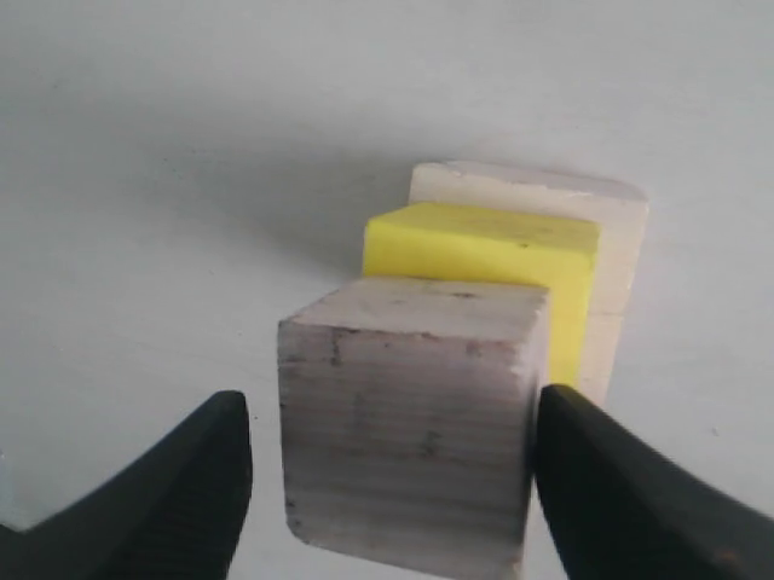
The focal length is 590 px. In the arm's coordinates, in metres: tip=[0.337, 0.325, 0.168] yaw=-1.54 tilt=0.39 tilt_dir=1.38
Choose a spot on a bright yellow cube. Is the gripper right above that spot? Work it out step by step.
Bright yellow cube: pixel (423, 241)
Spot straight below the gripper: (392, 432)
Offset right in the picture ≈ -0.010 m (measured parallel to the ground, though from here the point appears right of the landing spot)
Offset up in the picture ≈ 0.028 m
Picture right, in the arm's axes = (cos(yaw), sin(yaw)) = (cos(-1.54), sin(-1.54)) = (0.031, -1.000)
Picture up, in the arm's axes = (-sin(yaw), cos(yaw)) = (1.000, 0.031)
Move = offset right × picture right + offset up × picture up = -0.010 × (0.031, -1.000) + 0.028 × (1.000, 0.031) = (0.028, 0.011) m
Target = tip + move = (0.337, 0.325) + (0.028, 0.011) = (0.365, 0.336) m
Length of the move = √(0.028² + 0.011²) = 0.030 m
Lined up (within 0.02 m)? 0.030 ≥ 0.02, so no
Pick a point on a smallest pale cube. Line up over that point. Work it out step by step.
Smallest pale cube: pixel (413, 377)
Spot straight below the gripper: (392, 432)
Offset right in the picture ≈ 0.004 m
Offset up in the picture ≈ 0.014 m
Picture right, in the arm's axes = (cos(yaw), sin(yaw)) = (cos(-1.54), sin(-1.54)) = (0.031, -1.000)
Picture up, in the arm's axes = (-sin(yaw), cos(yaw)) = (1.000, 0.031)
Move = offset right × picture right + offset up × picture up = 0.004 × (0.031, -1.000) + 0.014 × (1.000, 0.031) = (0.014, -0.004) m
Target = tip + move = (0.337, 0.325) + (0.014, -0.004) = (0.351, 0.321) m
Length of the move = √(0.014² + (-0.004)²) = 0.015 m
Lined up already (within 0.02 m)? 0.015 < 0.02, so yes
